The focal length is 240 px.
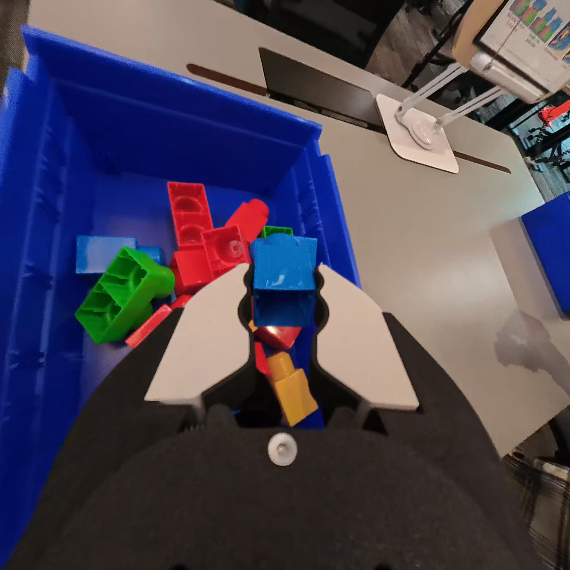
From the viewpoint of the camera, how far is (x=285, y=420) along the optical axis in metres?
0.21

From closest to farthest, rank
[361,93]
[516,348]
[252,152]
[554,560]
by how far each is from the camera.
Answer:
[252,152], [554,560], [516,348], [361,93]

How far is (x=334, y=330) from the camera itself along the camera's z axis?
84 millimetres

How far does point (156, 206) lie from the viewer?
0.796ft

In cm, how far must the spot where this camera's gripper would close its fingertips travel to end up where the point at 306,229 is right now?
11.5

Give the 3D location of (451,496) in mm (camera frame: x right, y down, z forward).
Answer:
(31, 39, 44)

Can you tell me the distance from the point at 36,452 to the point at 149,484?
15.1 centimetres

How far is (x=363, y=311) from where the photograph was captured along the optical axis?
9.4 cm

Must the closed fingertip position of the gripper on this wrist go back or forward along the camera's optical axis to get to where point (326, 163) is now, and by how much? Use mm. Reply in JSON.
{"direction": "forward", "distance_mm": 77}

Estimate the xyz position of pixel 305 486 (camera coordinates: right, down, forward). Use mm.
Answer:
(4, 37, 44)

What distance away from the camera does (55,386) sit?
14.9cm

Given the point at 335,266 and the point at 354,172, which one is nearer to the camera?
the point at 335,266

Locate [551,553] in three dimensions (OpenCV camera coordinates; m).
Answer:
(0.338, 0.340, 0.303)

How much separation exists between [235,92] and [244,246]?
286mm

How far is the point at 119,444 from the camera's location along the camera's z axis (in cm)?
5.3

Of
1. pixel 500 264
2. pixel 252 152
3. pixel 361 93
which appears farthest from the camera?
pixel 500 264

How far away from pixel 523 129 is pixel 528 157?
78.9cm

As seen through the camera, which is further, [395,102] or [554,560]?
[395,102]

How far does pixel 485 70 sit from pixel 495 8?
7.1 cm

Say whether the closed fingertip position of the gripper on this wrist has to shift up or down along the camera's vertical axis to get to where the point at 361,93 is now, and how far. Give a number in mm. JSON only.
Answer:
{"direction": "up", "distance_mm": 380}

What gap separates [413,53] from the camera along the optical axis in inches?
106.28

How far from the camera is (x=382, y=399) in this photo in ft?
0.21

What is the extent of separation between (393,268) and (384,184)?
16.6 cm

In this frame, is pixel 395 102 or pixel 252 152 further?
pixel 395 102

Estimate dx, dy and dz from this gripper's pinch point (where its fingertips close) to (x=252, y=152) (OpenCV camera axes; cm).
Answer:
(-3.3, -12.5, 10.0)

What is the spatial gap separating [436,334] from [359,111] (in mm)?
434

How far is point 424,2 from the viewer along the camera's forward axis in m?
3.18
